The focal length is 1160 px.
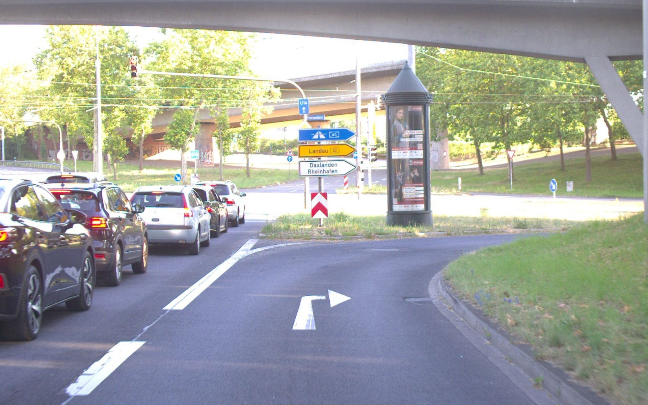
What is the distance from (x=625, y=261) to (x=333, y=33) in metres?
16.0

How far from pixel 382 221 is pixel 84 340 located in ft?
95.1

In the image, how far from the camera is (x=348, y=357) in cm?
980

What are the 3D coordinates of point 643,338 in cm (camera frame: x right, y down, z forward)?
(255, 110, 915)

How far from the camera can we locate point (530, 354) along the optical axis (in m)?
9.30

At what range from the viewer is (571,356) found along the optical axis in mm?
8686

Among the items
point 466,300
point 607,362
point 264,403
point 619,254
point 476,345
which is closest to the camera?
point 264,403

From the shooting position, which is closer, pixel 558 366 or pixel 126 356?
pixel 558 366

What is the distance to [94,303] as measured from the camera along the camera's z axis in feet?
45.8

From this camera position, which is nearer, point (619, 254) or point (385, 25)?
point (619, 254)

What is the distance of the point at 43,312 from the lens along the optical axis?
11176 mm

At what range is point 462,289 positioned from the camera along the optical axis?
15.2 meters

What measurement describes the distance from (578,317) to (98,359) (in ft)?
14.4

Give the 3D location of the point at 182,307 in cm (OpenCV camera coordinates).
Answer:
(-166, 129, 1371)

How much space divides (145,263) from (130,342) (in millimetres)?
9139

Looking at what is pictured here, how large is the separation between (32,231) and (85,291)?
3.04m

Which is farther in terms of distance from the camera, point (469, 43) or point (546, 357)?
point (469, 43)

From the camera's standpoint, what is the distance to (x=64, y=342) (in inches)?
419

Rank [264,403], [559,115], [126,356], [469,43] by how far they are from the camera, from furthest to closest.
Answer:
[559,115]
[469,43]
[126,356]
[264,403]

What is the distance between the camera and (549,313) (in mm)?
11667

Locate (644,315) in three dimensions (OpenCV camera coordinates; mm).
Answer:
(3076, 1105, 11019)

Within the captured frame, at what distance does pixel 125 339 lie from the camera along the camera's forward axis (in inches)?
427

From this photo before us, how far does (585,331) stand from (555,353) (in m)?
1.22
